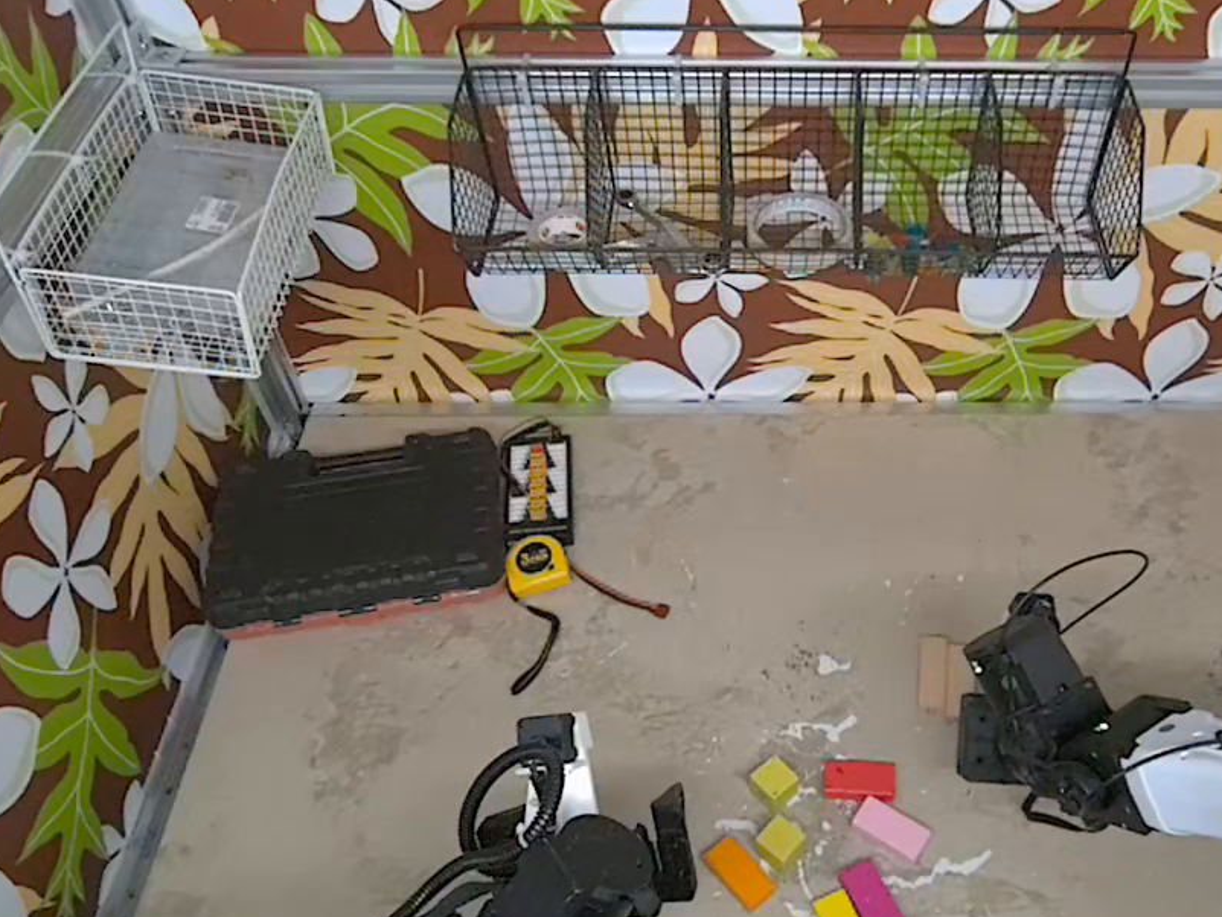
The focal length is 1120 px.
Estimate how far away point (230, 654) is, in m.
1.037
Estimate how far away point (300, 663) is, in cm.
103.1
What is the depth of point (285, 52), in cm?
93.1
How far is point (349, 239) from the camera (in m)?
1.094
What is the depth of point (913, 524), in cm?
114.2
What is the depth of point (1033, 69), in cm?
94.2
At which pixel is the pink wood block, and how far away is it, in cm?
(876, 818), 92.1 cm
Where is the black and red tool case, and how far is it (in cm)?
(297, 533), 107.1 cm
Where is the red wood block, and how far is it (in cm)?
(838, 780), 94.5 cm
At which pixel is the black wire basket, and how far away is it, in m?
(645, 153), 1.000 m
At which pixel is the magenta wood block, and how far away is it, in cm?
(882, 914), 87.9 cm
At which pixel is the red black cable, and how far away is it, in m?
(655, 607), 1.066 m
